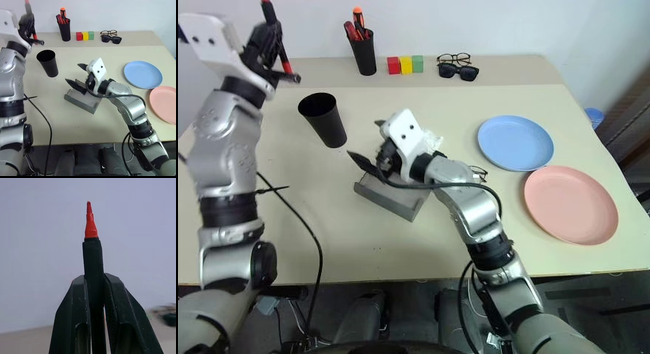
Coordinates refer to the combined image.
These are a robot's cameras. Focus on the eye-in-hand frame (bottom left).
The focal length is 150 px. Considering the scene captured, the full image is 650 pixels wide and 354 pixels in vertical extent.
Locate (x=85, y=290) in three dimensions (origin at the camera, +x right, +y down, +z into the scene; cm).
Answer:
(-0.1, 1.3, 7.5)

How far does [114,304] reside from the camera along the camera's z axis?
0.218ft

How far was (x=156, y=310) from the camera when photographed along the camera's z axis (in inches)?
24.43

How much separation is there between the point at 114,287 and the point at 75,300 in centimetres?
2.3

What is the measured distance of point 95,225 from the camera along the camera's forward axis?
0.324 feet

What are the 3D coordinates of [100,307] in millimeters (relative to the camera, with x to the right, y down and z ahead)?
(8, 26, 91)

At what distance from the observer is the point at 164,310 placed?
61.0cm

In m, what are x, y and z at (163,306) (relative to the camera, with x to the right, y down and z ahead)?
(0.328, 0.178, 0.644)

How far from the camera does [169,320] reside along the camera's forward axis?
1.741ft

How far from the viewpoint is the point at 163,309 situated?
0.624m

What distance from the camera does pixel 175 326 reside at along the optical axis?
20.07 inches

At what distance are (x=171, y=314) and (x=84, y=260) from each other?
591mm

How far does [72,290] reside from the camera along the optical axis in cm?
7.6

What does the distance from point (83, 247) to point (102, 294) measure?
1.30 inches
